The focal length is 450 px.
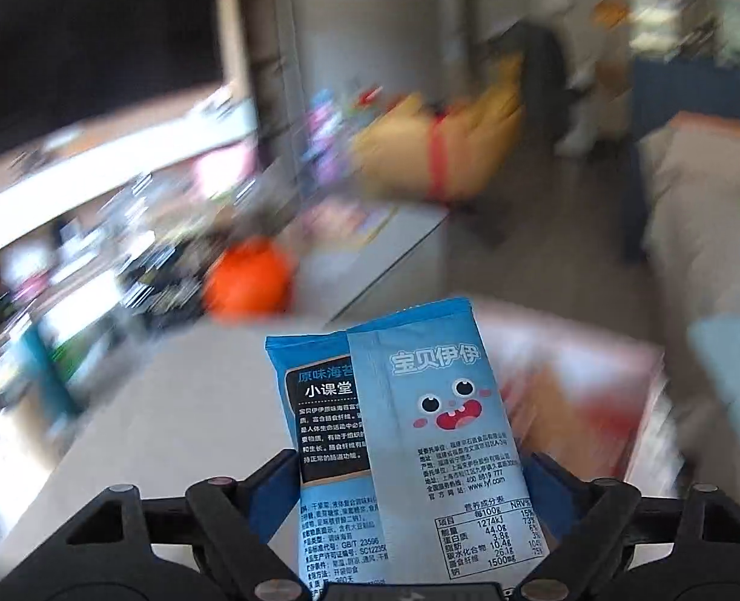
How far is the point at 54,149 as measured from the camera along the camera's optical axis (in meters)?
1.562

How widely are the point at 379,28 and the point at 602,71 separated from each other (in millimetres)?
2067

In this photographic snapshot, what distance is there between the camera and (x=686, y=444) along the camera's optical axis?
52.3 centimetres

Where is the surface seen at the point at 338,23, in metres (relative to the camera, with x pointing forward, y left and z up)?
(3.131, 0.300, 2.219)

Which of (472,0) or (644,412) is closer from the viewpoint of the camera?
(644,412)

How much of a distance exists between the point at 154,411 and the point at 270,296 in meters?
0.332

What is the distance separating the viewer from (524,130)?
175.2 centimetres

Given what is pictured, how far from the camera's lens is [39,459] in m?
0.471

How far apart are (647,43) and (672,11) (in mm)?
215

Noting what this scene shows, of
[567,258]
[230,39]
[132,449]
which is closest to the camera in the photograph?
[132,449]

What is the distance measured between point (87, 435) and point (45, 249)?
70.17 inches

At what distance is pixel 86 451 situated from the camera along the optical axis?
38.2 cm

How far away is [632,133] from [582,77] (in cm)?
142.1

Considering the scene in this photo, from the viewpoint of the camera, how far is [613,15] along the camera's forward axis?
374.8 centimetres

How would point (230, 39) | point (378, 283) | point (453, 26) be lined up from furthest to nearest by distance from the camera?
point (453, 26) → point (230, 39) → point (378, 283)

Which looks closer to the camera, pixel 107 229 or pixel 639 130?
pixel 107 229

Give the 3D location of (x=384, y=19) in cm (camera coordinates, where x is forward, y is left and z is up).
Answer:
(358.1, -6.7, 259.0)

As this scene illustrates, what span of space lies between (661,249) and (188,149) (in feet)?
7.082

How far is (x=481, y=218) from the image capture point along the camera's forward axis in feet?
7.643

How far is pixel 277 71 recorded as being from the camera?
2609 mm

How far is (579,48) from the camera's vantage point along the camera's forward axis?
4.082 meters

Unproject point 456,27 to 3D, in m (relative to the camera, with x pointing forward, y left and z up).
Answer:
(4.700, -0.951, 3.343)
